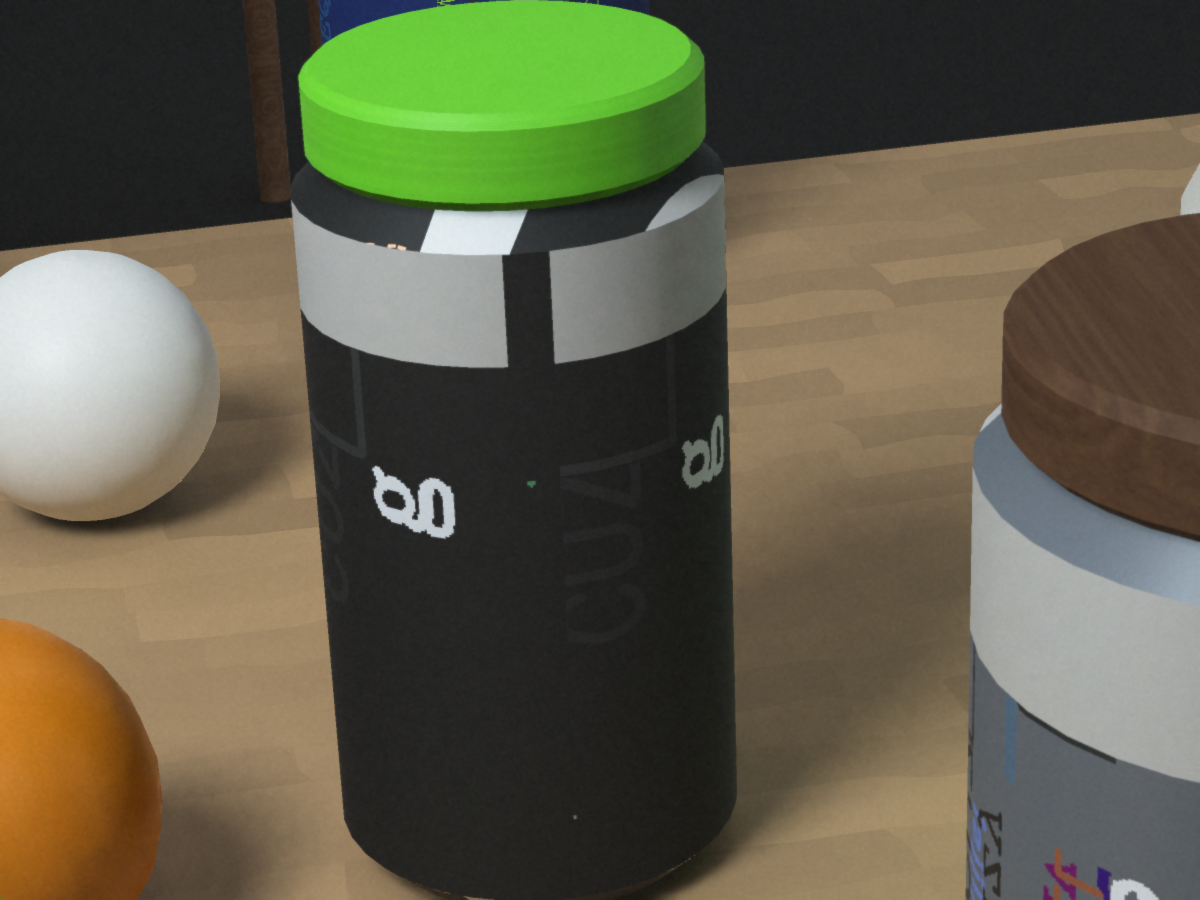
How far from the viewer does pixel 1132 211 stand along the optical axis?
77.5 cm

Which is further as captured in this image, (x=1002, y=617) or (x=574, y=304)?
(x=574, y=304)

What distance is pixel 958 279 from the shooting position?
73.6 centimetres

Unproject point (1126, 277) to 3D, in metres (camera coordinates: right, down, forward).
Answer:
(0.065, -0.021, 0.369)

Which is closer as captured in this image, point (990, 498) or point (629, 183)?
point (990, 498)

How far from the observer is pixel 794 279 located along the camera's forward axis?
74.0 centimetres

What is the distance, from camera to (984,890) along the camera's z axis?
1.246ft

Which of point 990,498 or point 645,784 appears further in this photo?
point 645,784

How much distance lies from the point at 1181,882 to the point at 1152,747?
0.02 m

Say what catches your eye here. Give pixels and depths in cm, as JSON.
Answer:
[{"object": "jar", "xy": [521, 444], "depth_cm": 44.6}]

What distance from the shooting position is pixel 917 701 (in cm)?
54.6

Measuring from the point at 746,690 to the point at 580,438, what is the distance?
0.12 metres

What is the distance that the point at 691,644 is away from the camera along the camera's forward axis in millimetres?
474

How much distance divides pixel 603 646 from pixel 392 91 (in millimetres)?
92

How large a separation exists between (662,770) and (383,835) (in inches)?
1.89

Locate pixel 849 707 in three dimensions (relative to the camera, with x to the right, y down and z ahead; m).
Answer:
(0.046, 0.047, 0.545)

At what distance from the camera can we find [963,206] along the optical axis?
0.78 meters

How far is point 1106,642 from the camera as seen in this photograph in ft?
1.12
